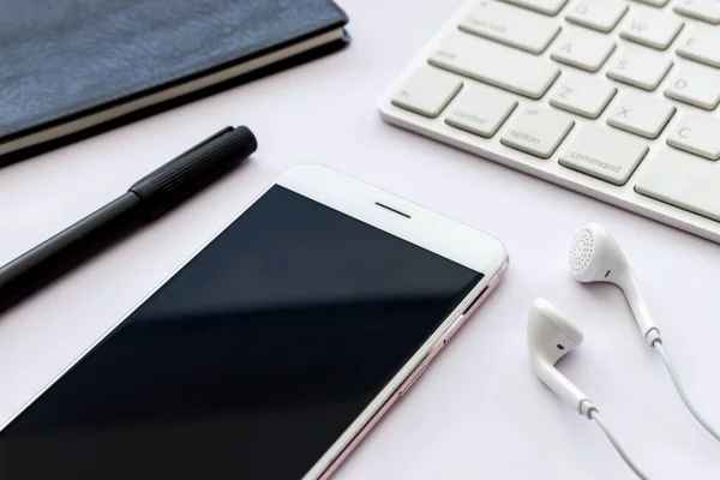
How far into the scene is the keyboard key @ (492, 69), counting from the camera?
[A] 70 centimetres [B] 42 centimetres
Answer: [B] 42 centimetres
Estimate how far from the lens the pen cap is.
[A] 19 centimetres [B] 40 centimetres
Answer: [B] 40 centimetres
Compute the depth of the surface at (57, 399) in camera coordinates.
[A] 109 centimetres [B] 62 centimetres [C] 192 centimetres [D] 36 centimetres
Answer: [D] 36 centimetres
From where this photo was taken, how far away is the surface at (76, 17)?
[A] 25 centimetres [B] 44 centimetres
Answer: [B] 44 centimetres
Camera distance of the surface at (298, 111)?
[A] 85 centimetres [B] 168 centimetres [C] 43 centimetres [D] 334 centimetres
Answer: [C] 43 centimetres
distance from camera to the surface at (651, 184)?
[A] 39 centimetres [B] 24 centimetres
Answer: [A] 39 centimetres
